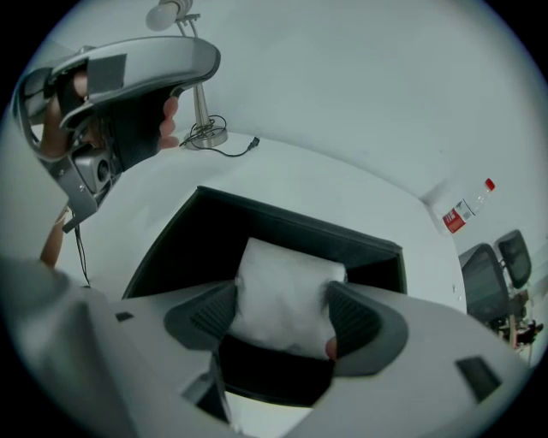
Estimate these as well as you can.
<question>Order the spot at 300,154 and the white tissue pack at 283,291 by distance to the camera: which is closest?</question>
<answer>The white tissue pack at 283,291 is nearer.</answer>
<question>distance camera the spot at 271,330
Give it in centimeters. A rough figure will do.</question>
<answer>8 cm.</answer>
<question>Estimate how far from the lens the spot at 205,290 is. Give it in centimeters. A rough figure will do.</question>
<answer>It's about 7 cm away.</answer>
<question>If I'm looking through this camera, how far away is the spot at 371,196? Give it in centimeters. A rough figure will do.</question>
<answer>Estimated at 28 cm.</answer>
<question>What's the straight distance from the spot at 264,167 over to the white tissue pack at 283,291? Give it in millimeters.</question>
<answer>Approximately 278 mm.</answer>
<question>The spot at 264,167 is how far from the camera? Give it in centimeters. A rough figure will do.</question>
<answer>Around 30 cm.</answer>
